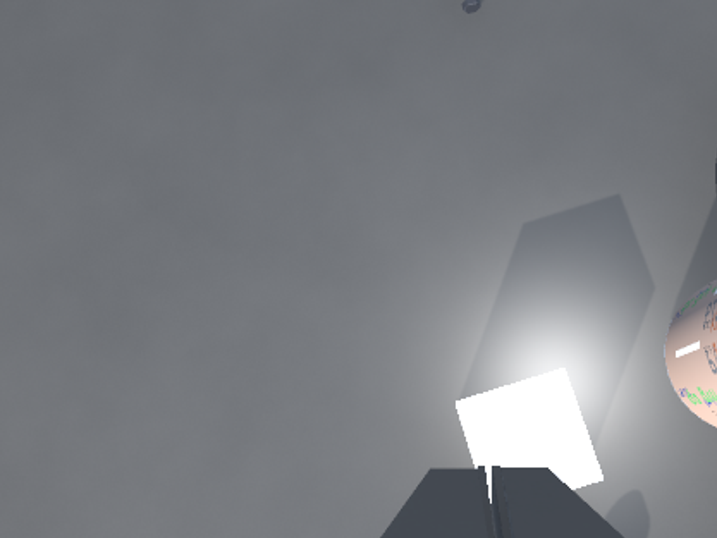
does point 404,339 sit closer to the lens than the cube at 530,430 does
No
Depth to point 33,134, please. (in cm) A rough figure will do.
Approximately 31 cm
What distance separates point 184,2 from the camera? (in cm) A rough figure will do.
Approximately 31 cm
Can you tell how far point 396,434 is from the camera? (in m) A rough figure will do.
Approximately 0.26 m
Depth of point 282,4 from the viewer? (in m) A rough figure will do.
Approximately 0.31 m
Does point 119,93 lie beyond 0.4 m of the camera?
No
